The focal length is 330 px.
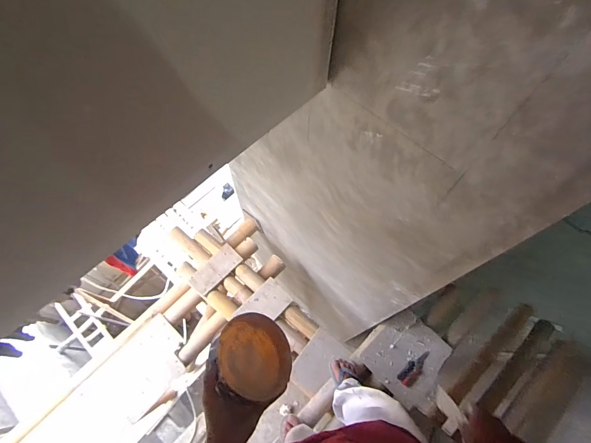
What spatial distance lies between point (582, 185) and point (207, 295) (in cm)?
151.7

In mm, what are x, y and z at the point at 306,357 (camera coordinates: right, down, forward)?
(53, 638, 1556)

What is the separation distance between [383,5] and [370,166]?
0.325m

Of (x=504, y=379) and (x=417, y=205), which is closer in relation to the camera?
(x=417, y=205)

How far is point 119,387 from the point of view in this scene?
153.0 cm

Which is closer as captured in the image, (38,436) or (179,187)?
(179,187)

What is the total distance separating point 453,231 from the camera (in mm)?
671

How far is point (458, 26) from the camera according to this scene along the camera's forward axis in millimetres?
398

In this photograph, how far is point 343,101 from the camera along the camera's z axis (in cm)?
64.7

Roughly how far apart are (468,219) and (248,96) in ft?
1.473

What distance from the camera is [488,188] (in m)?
0.530

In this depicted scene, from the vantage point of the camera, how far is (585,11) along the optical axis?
0.310 m

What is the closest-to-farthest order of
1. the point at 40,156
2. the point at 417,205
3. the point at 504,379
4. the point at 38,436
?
1. the point at 40,156
2. the point at 417,205
3. the point at 38,436
4. the point at 504,379

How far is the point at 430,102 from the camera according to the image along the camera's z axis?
0.499 metres

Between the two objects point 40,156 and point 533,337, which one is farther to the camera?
point 533,337

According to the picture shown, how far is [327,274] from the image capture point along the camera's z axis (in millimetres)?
1575

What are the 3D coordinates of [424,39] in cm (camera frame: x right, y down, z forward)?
(17.0, -24.0, 43.9)

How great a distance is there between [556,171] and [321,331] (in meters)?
1.306

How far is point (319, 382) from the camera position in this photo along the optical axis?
1517 mm

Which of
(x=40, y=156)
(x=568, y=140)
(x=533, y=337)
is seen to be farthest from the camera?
(x=533, y=337)

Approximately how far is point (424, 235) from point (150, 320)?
144.2 cm

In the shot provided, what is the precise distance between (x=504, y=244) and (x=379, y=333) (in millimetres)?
1032

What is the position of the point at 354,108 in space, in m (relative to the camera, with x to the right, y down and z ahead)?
(0.113, -0.216, 0.636)
